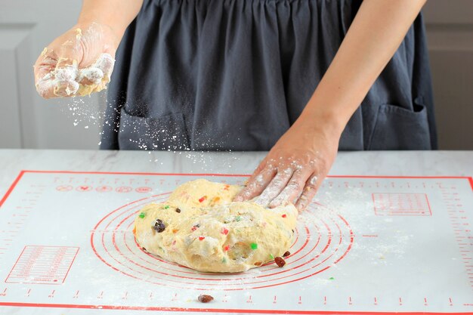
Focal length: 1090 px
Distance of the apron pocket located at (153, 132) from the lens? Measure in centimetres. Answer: Looks like 161.6 cm.
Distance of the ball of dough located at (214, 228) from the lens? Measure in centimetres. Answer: Looks like 126.0 cm.
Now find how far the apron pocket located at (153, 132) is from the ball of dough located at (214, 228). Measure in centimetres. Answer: Approximately 38.8 cm.
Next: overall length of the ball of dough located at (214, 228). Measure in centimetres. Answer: Around 18.4 cm long.
